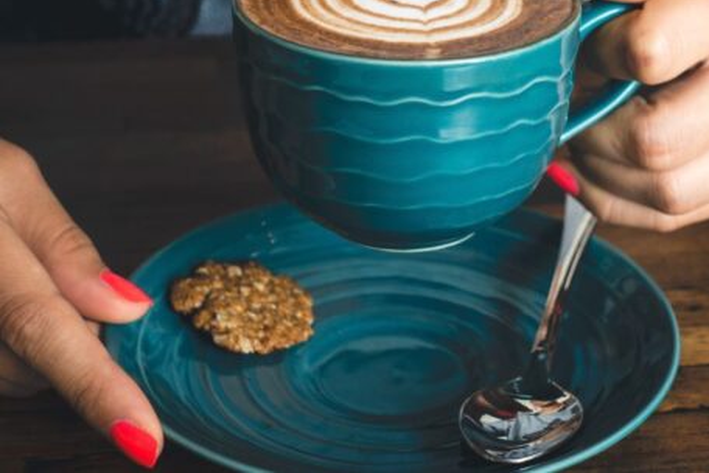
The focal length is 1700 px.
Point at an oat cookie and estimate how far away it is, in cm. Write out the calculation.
Position in the image: (244, 307)
Opposite edges: (171, 287), (311, 324)
Size in pixels = sqrt((311 - 171)**2 + (324 - 287)**2) = 145 px
Physical size ~ 4.7 cm
Depth = focal length * physical size / size in pixels = 1700 * 4.7 / 145 = 55.1 cm
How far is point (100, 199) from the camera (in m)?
0.64
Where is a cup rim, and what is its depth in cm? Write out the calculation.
Position in the image: (389, 59)
Opposite edges: (234, 16), (579, 13)
Size in pixels = sqrt((579 - 234)**2 + (16 - 13)**2) = 345 px
Physical size ~ 9.7 cm
Depth = focal length * physical size / size in pixels = 1700 * 9.7 / 345 = 47.8 cm
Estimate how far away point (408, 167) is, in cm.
48.5
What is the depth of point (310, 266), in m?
0.59
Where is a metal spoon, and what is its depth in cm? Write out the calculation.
Position in the image: (532, 394)
Opposite edges: (504, 462), (588, 210)
Size in pixels = sqrt((588 - 504)**2 + (462 - 210)**2) = 266 px
Physical size ~ 8.1 cm
Depth = focal length * physical size / size in pixels = 1700 * 8.1 / 266 = 51.8 cm
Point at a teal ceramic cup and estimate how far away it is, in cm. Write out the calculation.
Position in the image: (414, 131)
Opposite edges: (252, 140), (635, 91)
Size in pixels = sqrt((635 - 252)**2 + (140 - 91)**2) = 386 px
Physical size ~ 11.0 cm
Depth = focal length * physical size / size in pixels = 1700 * 11.0 / 386 = 48.4 cm
